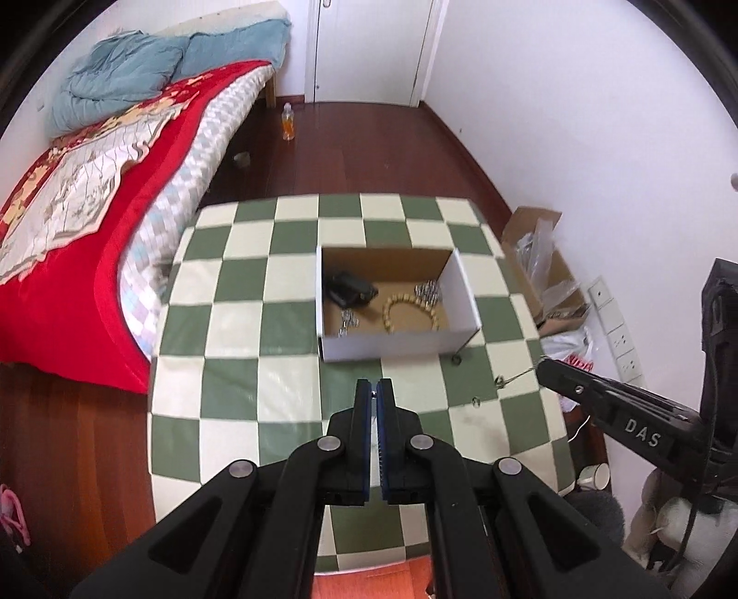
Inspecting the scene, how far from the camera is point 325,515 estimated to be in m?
0.25

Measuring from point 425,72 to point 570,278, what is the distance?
2.01 meters

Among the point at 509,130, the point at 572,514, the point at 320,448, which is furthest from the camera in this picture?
the point at 509,130

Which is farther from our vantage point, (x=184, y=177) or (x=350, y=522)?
(x=184, y=177)

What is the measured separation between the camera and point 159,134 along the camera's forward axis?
1.696 ft

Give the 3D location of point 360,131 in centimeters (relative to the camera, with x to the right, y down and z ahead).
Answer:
(-6.4, -116.4, 154.9)

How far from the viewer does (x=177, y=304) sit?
346mm

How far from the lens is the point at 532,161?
3.121ft

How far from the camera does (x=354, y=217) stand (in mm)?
470

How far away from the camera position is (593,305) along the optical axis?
75.7cm

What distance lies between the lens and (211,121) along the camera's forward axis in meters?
0.63

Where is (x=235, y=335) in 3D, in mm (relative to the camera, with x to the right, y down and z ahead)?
(-176, 30, 340)

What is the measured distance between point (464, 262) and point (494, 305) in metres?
0.09

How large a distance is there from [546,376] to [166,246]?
587mm

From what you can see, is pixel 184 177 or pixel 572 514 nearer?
pixel 572 514

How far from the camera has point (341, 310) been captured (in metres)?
0.38

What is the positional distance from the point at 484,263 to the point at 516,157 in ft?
3.25

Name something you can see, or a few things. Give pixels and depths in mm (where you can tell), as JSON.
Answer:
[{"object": "open white box", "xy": [397, 350], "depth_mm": 340}, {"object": "red cover", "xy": [69, 277]}, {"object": "bead bracelet", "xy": [408, 314]}, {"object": "orange bottle", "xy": [287, 122], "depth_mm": 1313}, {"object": "green-and-cream checked table", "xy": [231, 369], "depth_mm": 317}]
